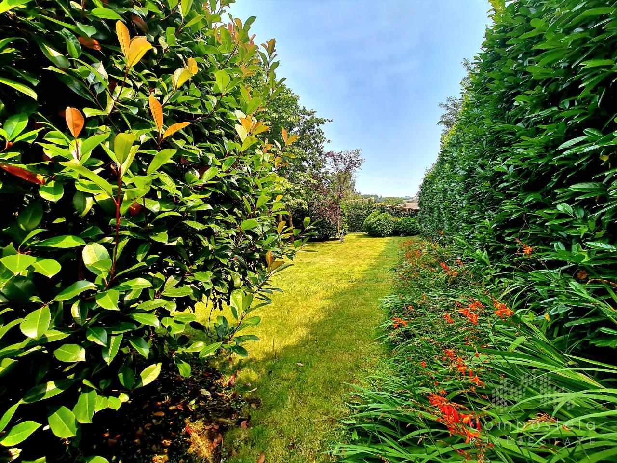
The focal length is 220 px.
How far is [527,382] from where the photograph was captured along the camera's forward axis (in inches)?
47.5

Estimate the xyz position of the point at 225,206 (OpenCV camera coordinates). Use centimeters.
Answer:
(-58, -17, 151)

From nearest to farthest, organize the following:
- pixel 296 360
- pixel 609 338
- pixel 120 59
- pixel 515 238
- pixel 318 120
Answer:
pixel 120 59 → pixel 609 338 → pixel 515 238 → pixel 296 360 → pixel 318 120

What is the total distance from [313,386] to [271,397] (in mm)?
437

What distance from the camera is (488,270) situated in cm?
232

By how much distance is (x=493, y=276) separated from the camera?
2.33 m

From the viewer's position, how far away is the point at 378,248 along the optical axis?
35.4 ft

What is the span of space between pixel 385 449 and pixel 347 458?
0.28m

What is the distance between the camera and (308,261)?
354 inches

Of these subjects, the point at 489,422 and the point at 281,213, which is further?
the point at 281,213

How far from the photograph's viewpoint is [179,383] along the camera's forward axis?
211 cm

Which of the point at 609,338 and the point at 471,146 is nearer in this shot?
the point at 609,338

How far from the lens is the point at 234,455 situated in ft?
5.26

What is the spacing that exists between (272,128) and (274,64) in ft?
38.6

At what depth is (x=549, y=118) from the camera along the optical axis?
1.69 meters

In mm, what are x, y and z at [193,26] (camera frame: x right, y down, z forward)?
(-707, -1256, 1323)

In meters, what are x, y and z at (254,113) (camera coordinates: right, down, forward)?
(-0.40, -0.88, 1.62)

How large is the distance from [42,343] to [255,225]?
966mm

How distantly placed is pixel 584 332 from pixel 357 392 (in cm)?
168

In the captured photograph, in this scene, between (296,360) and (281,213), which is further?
(296,360)

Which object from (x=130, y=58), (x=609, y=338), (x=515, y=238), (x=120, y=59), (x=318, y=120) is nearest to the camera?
(x=130, y=58)

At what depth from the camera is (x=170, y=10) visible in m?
1.16

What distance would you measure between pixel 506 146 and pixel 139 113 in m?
3.21
